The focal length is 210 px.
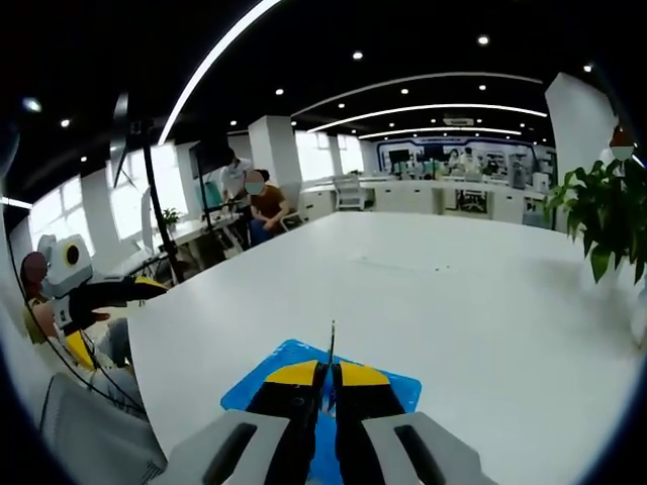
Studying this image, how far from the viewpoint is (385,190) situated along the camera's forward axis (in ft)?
8.481

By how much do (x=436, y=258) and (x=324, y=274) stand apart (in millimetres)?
298

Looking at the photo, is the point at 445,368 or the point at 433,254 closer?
the point at 445,368

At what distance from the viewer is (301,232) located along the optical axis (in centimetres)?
93.8

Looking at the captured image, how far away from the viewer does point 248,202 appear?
2.229 meters

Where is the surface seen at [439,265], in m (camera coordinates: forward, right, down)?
(0.471, 0.275, 0.015)

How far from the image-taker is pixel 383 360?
0.842 feet

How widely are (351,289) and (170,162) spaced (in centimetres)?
462.9

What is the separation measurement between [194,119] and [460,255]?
438.4 cm

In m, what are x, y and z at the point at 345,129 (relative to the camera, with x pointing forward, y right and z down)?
(5.263, 0.527, -3.682)

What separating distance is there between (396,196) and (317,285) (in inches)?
94.29

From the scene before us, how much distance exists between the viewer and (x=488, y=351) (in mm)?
215

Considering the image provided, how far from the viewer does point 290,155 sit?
3.909 m

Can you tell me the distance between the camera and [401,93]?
3061mm

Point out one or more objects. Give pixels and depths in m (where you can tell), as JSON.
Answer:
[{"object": "container", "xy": [403, 384], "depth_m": 0.168}, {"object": "tweezers", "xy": [331, 349]}]

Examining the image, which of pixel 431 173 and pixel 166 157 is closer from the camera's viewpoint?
pixel 166 157

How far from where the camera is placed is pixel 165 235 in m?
0.698

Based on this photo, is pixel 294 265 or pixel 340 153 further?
pixel 340 153
